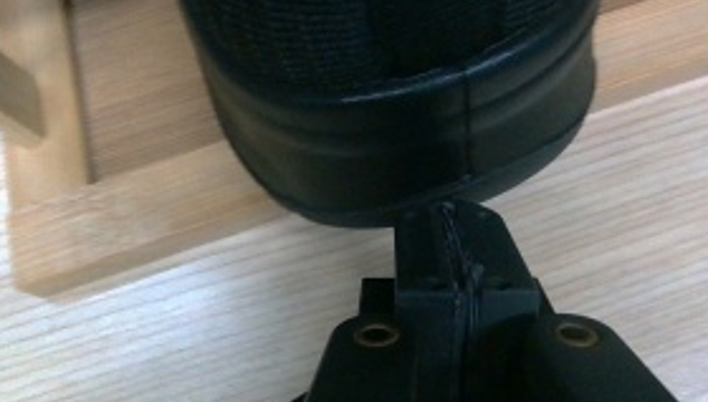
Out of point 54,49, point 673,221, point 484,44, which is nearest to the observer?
point 484,44

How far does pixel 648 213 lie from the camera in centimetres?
12.6

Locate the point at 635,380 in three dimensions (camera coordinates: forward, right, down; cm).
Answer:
(6.1, 3.3, 2.1)

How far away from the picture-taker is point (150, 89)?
0.15 meters

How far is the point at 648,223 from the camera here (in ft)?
0.41

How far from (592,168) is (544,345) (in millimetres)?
77

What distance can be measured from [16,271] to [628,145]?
150 mm

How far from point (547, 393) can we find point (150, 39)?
14.1 centimetres

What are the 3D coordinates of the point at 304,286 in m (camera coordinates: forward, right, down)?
(0.131, -0.011, 0.021)

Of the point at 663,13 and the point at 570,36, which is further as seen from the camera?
the point at 663,13

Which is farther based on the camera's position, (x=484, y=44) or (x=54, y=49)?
(x=54, y=49)

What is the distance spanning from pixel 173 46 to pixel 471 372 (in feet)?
0.40

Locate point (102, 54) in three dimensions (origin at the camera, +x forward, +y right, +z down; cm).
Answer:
(15.9, -6.9, -4.0)

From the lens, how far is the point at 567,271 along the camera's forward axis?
0.405ft

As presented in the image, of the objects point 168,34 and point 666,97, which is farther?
point 168,34

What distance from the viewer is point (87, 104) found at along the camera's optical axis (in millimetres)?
153

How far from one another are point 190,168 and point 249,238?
0.072 feet

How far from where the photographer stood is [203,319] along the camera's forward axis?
0.432ft

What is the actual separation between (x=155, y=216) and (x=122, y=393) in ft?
0.14

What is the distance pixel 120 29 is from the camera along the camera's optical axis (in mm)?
161

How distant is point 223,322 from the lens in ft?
0.43

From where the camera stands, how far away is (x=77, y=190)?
0.14 m

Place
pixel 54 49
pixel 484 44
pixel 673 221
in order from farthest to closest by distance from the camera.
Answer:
pixel 54 49 → pixel 673 221 → pixel 484 44
